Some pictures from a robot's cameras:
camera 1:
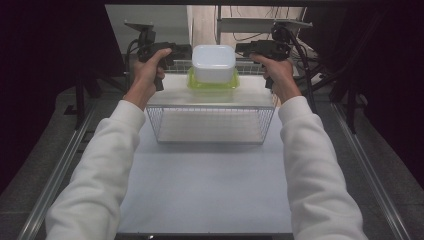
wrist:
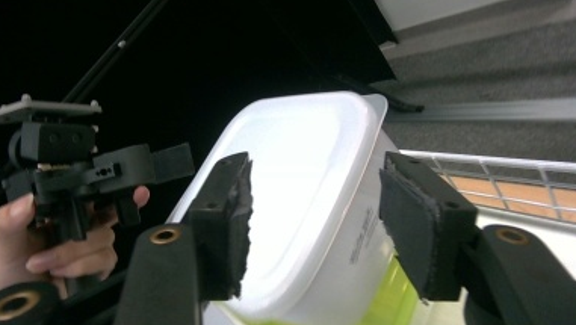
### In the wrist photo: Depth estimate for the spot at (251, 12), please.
1.28 meters

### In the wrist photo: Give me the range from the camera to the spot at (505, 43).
1.39 meters

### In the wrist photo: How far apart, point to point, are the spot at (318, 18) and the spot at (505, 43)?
0.81 meters

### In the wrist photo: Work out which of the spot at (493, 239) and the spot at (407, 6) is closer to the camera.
the spot at (493, 239)

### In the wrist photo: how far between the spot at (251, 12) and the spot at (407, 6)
0.82 meters

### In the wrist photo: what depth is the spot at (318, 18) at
1.35 meters

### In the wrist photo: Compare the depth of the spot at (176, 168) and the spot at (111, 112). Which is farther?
the spot at (111, 112)

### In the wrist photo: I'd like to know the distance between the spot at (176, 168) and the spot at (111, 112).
0.94 meters

